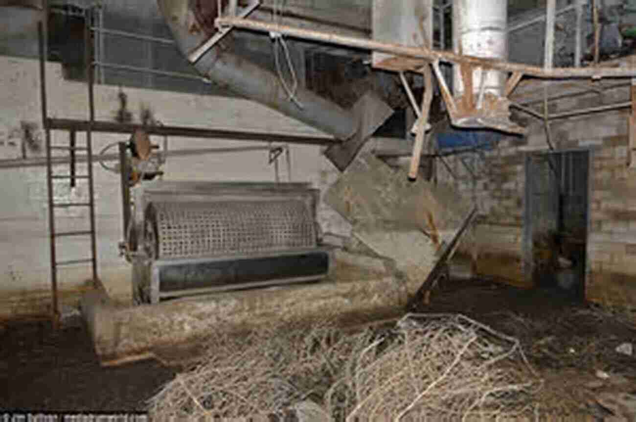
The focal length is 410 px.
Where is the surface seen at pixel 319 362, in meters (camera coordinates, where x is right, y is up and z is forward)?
(0.01, -1.03, 2.82)

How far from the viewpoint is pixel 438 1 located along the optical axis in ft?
21.7

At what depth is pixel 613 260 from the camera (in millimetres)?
5629

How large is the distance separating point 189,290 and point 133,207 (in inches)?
47.5

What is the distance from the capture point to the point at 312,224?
536 cm

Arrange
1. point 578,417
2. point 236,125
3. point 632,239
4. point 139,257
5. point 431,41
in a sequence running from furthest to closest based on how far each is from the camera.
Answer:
point 236,125
point 632,239
point 139,257
point 431,41
point 578,417

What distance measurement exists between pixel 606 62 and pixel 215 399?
5.91 meters

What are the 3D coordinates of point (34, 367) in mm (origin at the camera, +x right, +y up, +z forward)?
(-2643, -1459, 3828)

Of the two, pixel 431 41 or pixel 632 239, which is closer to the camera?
pixel 431 41

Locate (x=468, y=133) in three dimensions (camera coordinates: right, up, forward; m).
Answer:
(2.73, 1.40, 7.45)

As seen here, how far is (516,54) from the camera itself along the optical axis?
6.40 metres

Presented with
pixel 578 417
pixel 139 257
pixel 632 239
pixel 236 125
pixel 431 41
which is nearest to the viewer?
pixel 578 417

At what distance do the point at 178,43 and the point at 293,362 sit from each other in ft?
13.8

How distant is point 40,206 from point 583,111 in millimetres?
7081

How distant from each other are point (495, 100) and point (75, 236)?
532 centimetres

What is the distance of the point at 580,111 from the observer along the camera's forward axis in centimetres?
532

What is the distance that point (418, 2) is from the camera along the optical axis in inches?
126

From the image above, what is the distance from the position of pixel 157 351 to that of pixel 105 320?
0.57 metres

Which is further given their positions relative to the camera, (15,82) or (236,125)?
(236,125)

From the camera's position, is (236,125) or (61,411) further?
(236,125)

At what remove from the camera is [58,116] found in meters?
5.37

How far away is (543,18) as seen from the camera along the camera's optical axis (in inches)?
173

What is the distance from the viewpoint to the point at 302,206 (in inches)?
214
